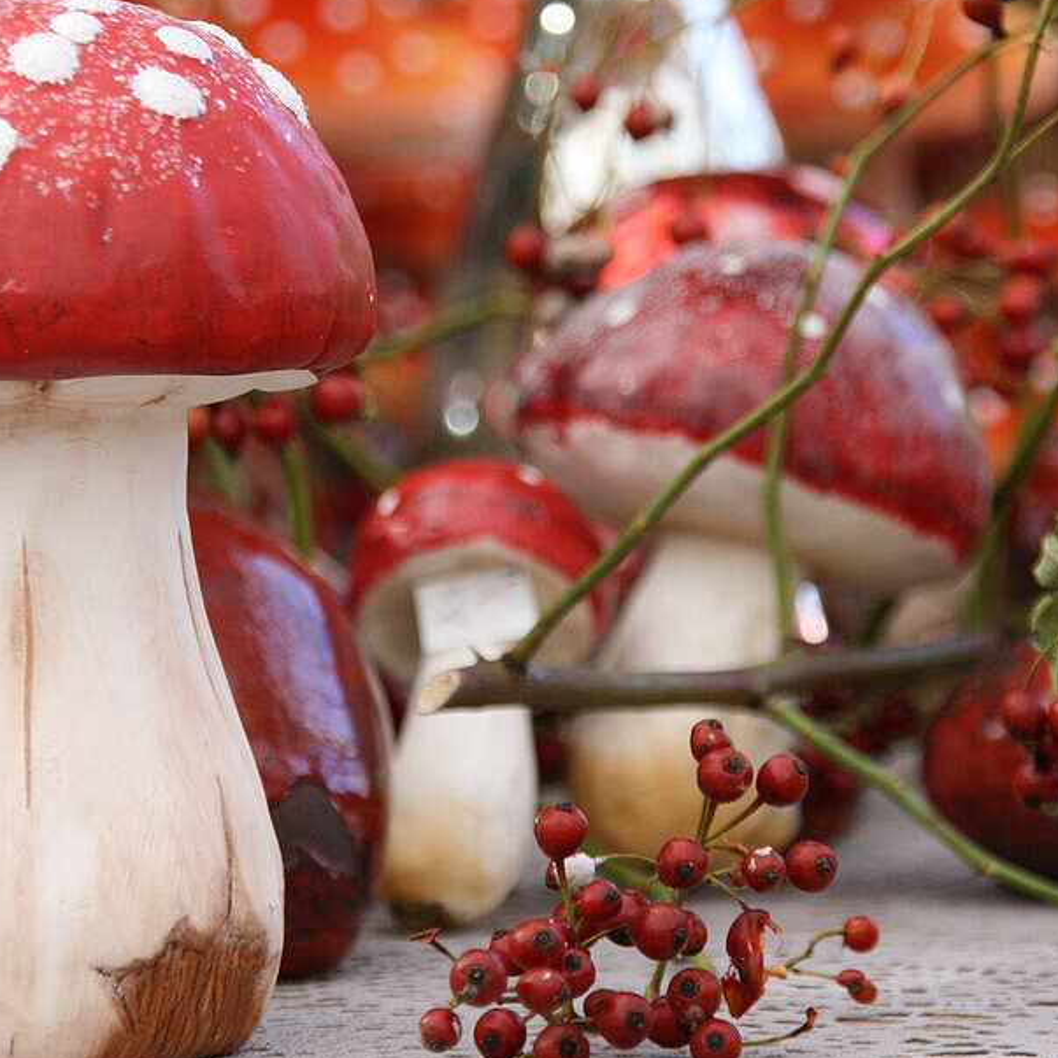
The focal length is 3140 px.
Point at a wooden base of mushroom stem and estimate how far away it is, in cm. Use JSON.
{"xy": [144, 999], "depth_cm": 45.2}
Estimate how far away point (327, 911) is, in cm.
52.0
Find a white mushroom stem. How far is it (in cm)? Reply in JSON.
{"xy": [48, 737], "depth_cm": 45.6}
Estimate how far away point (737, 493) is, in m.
0.583
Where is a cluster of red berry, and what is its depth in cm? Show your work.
Position in the image: (648, 929)
Edges: (428, 1050), (814, 841)
Size in pixels = sqrt((814 - 428)**2 + (1050 - 841)**2) = 439 px
True size ~ 6.3 cm
Depth = focal length * true size / size in pixels = 3140 * 6.3 / 439 = 45.1 cm
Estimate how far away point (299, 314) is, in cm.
44.5
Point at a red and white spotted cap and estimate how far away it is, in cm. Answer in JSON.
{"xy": [37, 206], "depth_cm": 43.1}
